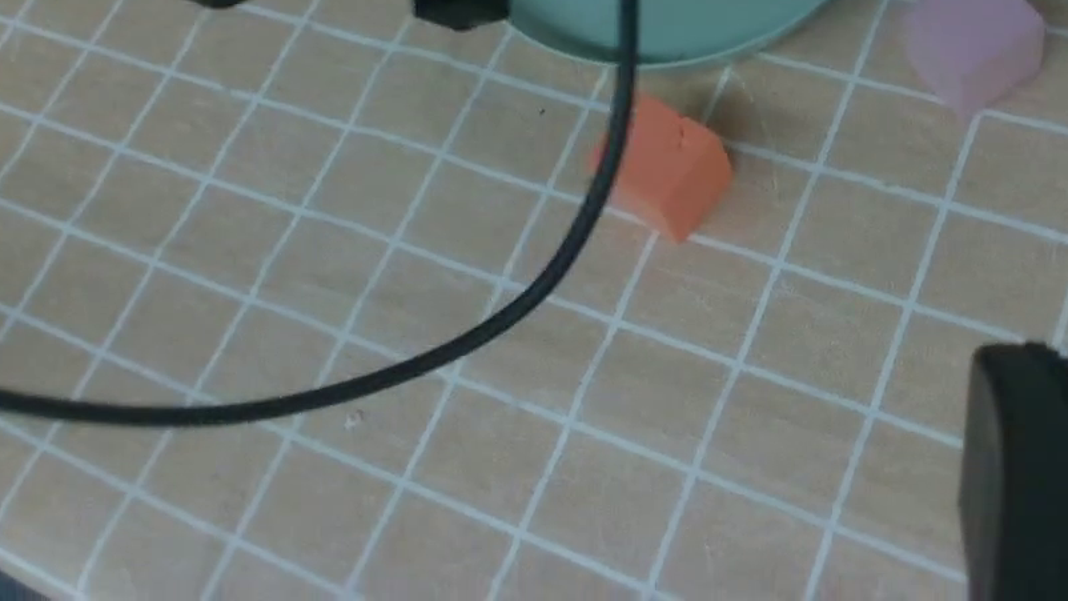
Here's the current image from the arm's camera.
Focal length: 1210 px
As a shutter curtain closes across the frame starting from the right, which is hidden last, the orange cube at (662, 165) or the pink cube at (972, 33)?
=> the orange cube
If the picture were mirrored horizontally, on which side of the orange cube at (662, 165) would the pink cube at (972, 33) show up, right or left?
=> left
